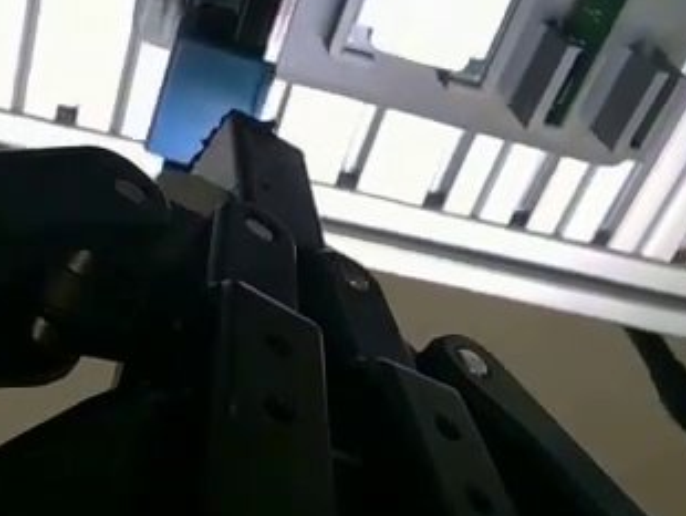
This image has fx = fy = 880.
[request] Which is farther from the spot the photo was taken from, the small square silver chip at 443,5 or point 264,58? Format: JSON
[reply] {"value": "small square silver chip at 443,5"}
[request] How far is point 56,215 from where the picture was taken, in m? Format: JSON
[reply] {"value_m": 0.099}
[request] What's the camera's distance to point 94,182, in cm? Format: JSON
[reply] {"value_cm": 10.9}
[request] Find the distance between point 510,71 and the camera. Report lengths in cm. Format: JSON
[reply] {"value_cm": 34.1}
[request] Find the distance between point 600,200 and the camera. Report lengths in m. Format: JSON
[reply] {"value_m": 0.393}
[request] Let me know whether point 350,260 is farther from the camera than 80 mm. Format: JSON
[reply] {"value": true}
